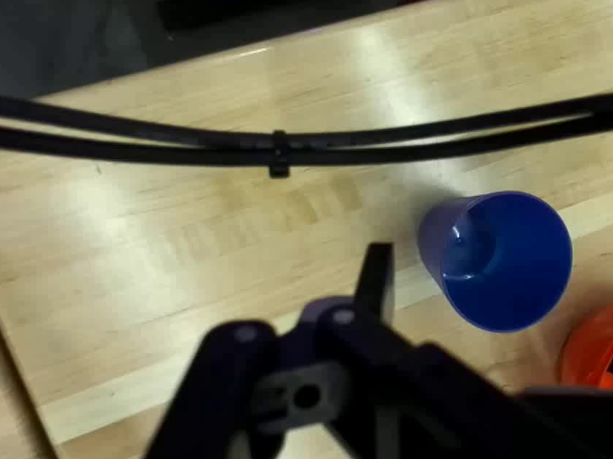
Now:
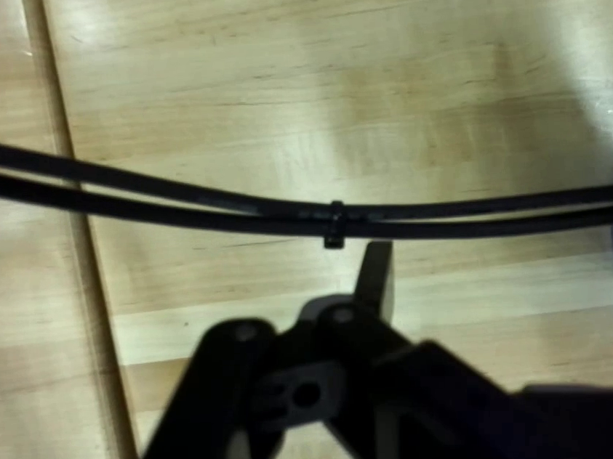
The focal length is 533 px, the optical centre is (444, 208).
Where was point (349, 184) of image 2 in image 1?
[230, 257]
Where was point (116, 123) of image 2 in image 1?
[16, 248]
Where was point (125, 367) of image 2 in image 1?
[59, 446]
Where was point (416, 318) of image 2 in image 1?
hidden
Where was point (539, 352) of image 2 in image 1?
hidden
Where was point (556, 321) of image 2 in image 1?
[397, 317]
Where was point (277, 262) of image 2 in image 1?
[182, 327]
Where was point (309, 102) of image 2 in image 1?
[187, 203]
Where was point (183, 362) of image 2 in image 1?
[114, 425]
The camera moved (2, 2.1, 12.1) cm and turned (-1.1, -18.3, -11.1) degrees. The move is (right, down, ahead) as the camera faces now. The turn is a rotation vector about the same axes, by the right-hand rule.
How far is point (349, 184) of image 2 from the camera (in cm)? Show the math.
Same point in image 1: (230, 257)
Lens distortion: small
Without the rotation = (230, 257) rotated by (1.1, 18.3, 11.1) degrees = (406, 220)
Shift in x = 406 - 349 = 57 px
Pixels from centre = 406 - 444 = -38 px
Depth = (focal length * move right - pixels from centre * move ahead) / shift = (533 * 2 - (-38) * 12.1) / 57 = (1066 - (-459.8)) / 57 = 1525.8 / 57 = 26.8 cm
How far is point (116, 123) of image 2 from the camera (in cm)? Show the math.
Same point in image 1: (16, 248)
Lens distortion: small
Without the rotation = (16, 248) rotated by (1.1, 18.3, 11.1) degrees = (245, 177)
Shift in x = 245 - 116 = 129 px
Pixels from centre = 245 - 444 = -199 px
Depth = (focal length * move right - pixels from centre * move ahead) / shift = (533 * 2 - (-199) * 12.1) / 129 = (1066 - (-2407.9)) / 129 = 3473.9 / 129 = 26.9 cm
